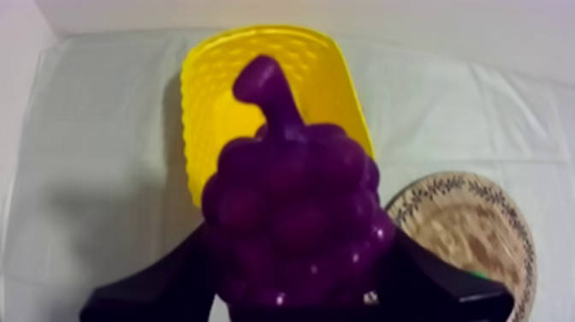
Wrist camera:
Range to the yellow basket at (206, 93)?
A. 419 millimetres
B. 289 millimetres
A.
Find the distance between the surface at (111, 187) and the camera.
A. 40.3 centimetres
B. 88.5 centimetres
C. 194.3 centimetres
A.
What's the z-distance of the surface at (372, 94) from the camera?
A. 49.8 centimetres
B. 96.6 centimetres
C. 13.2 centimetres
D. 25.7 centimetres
A.
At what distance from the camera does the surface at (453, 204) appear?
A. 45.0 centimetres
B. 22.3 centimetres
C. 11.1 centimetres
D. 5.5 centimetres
A.
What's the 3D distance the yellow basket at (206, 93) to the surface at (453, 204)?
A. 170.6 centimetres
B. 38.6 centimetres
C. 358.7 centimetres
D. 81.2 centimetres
B.
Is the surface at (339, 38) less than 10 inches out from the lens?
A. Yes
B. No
B.
